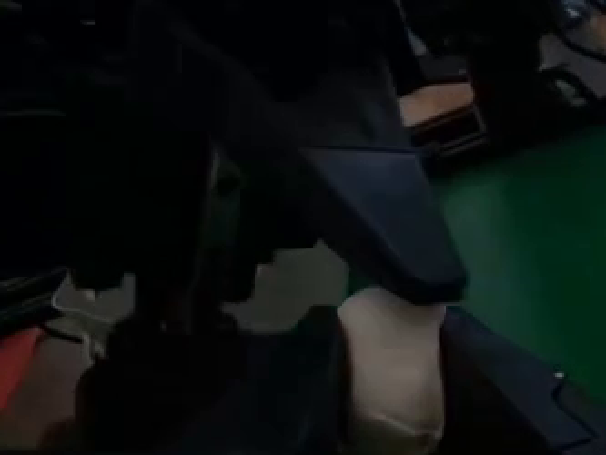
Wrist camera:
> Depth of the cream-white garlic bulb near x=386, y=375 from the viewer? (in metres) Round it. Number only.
0.09
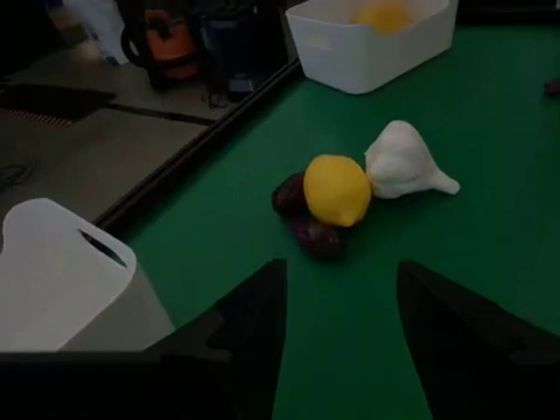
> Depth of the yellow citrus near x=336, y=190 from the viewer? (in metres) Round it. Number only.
0.27
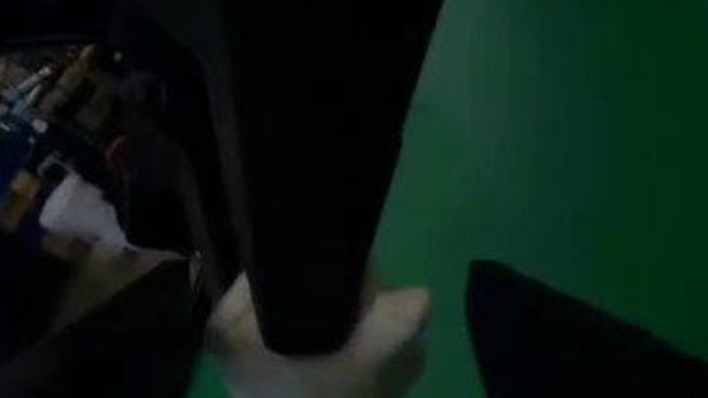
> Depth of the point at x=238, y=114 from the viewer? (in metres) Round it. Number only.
0.10
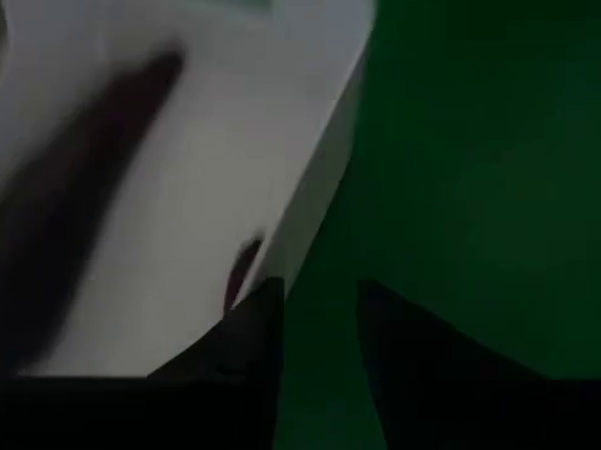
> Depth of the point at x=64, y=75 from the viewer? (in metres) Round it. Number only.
0.19
